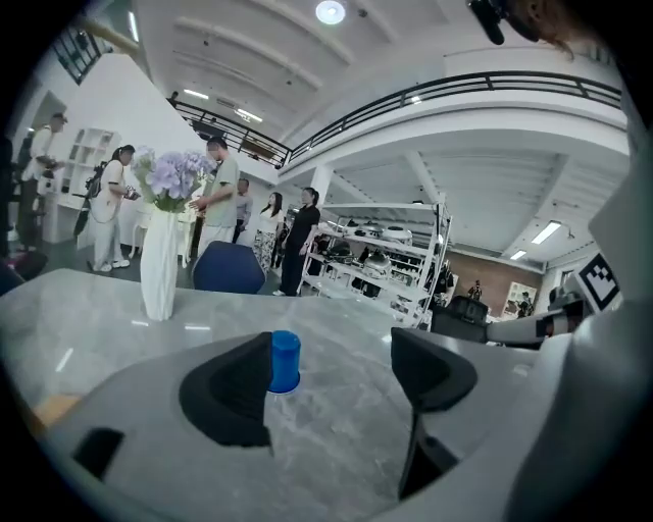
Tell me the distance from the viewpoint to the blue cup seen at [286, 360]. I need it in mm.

183 mm or so.

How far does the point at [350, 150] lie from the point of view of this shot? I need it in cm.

Estimated at 205.2 cm.

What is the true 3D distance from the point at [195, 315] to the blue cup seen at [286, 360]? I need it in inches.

They're about 10.1 in apart.

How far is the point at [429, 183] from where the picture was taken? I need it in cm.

225.7 cm, roughly.

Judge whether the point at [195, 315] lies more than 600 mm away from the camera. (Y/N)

N

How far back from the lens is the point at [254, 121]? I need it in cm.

Estimated at 491.9 cm.

